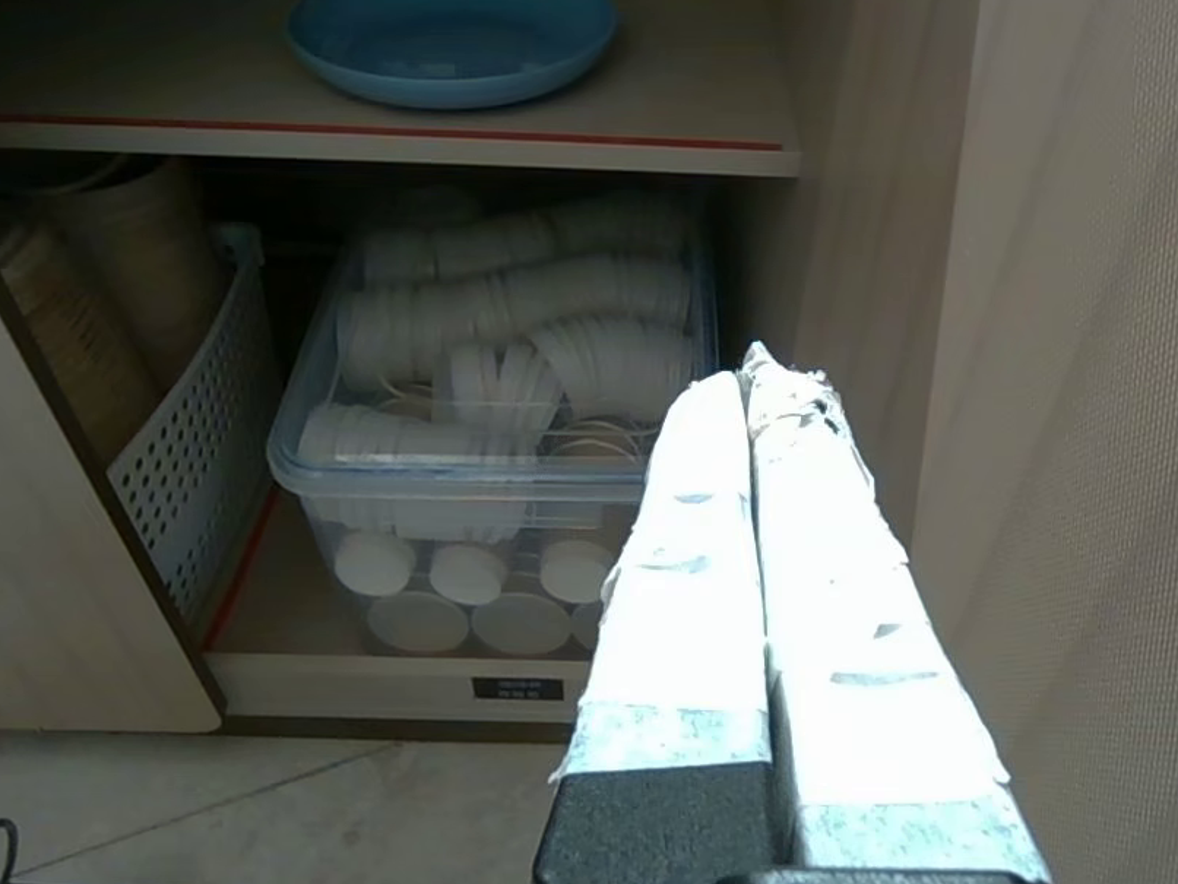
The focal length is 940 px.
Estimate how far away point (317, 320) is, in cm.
70.2
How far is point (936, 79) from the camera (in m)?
0.297
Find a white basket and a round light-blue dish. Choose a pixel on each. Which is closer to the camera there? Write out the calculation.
White basket: pixel (187, 475), depth ≈ 72.7 cm
Round light-blue dish: pixel (447, 37), depth ≈ 61.8 cm
Comparison: 61.8 < 72.7
Answer: round light-blue dish
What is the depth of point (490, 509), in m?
0.608
